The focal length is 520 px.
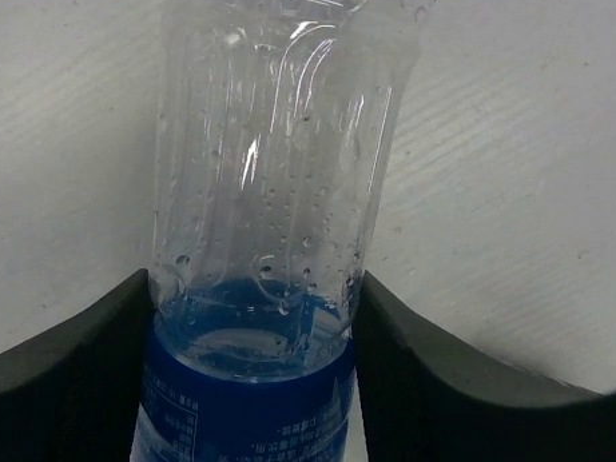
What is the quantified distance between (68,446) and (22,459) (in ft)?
0.049

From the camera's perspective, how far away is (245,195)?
13.7cm

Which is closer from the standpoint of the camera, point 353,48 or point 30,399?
point 30,399

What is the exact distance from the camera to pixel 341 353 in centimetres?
12.2

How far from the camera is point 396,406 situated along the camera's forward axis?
9.2 centimetres

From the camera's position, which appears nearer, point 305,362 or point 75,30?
point 305,362

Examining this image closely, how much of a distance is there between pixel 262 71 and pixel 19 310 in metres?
0.112

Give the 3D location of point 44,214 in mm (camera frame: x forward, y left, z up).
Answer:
(160, 83, 5)

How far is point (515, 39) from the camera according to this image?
172 mm

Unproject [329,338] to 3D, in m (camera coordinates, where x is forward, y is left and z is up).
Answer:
(0.122, -0.005, -0.025)

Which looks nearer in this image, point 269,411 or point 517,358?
point 269,411

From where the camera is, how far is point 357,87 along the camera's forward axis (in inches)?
5.85

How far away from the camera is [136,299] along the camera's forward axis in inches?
4.58

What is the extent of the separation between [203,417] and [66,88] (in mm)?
105

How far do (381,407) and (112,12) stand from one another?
0.427 ft

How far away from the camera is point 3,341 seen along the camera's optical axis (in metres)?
0.168

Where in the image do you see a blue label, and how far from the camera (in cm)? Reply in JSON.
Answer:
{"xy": [245, 441], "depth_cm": 10.9}

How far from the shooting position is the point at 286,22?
136 mm
